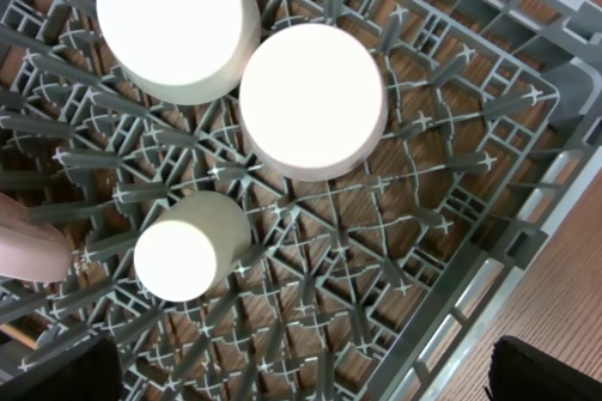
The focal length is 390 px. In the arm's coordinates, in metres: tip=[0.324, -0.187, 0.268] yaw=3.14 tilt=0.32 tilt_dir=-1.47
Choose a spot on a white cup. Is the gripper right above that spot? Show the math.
White cup: at (189, 247)
Where the gripper would land: (315, 221)
Offset right in the image ≈ -0.082 m
Offset up in the image ≈ -0.005 m
Image right, in the arm's axes = (cos(yaw), sin(yaw)) = (cos(3.14), sin(3.14)) = (-1.000, 0.002)
Image up, in the arm's axes = (-sin(yaw), cos(yaw)) = (-0.002, -1.000)
Move = offset right · image right + offset up · image up = -0.082 · (-1.000, 0.002) + (-0.005) · (-0.002, -1.000) = (0.082, 0.005) m
Target = tip + move = (0.324, -0.187) + (0.082, 0.005) = (0.406, -0.182) m
Length of the move = √(0.082² + 0.005²) = 0.082 m
Lined up (within 0.02 m)? 0.082 ≥ 0.02, so no
